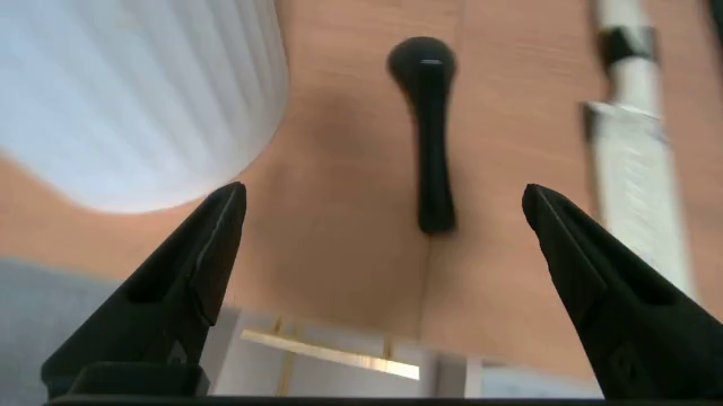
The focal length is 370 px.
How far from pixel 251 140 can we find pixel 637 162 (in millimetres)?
251

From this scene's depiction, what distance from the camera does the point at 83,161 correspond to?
0.494 ft

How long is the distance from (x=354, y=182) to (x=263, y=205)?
5.6cm

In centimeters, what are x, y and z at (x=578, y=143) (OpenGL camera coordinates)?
(14.9, 4.0, -25.2)

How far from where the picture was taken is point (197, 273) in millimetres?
85

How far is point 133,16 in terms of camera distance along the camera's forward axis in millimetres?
121

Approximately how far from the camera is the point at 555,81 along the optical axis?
0.280 metres

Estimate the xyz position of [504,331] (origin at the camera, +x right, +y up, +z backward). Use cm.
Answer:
(7.8, -7.0, -19.9)

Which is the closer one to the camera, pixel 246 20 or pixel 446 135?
pixel 246 20

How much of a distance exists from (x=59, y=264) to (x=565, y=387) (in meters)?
0.283

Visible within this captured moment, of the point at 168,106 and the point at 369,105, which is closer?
the point at 168,106

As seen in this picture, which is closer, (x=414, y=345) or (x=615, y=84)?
(x=414, y=345)

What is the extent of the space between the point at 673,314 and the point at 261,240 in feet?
0.599

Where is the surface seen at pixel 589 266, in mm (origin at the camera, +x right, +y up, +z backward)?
(55, -16, -89)

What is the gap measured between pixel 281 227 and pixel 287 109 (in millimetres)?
84

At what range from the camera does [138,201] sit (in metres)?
0.188

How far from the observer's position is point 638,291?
0.268ft

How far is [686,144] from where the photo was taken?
26.5 centimetres

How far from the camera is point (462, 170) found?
0.788 feet

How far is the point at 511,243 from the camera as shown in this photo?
0.720 ft

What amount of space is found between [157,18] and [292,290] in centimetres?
13.9
